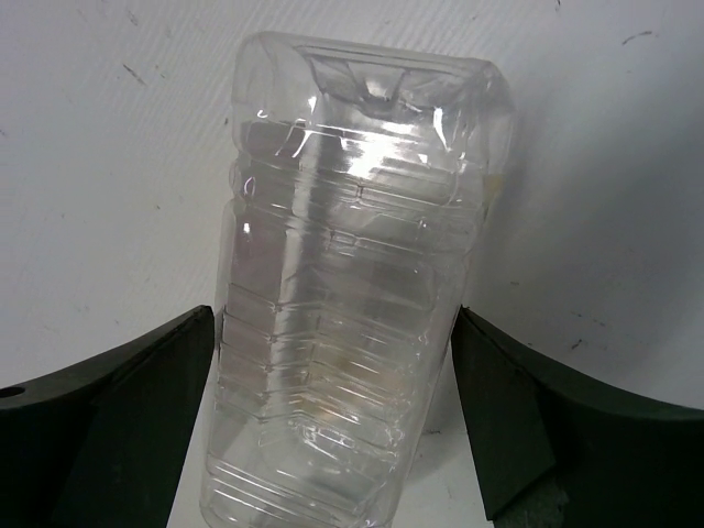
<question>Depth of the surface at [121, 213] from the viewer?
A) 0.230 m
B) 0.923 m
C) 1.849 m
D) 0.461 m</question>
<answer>A</answer>
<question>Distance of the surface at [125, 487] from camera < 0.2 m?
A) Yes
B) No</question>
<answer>A</answer>
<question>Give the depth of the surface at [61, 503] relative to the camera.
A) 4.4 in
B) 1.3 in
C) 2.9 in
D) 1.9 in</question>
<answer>C</answer>
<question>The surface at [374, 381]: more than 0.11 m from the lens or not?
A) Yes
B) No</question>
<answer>A</answer>
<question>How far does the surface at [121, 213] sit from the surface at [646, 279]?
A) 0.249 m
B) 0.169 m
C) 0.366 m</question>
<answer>A</answer>
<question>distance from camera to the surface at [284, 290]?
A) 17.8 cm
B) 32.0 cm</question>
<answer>A</answer>
